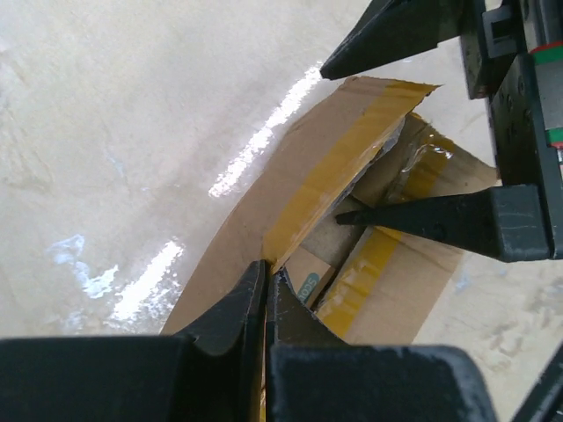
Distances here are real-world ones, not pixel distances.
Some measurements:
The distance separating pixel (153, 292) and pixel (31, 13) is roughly 9.8 in.
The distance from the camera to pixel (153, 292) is 11.7 in.
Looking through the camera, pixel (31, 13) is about 10.9 in away.
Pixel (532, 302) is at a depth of 14.3 in.
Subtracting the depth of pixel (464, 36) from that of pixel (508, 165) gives -1.9 in.
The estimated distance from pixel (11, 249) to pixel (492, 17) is 14.1 in.
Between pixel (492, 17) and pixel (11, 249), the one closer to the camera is pixel (492, 17).
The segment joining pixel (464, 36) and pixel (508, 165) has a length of 3.5 in.
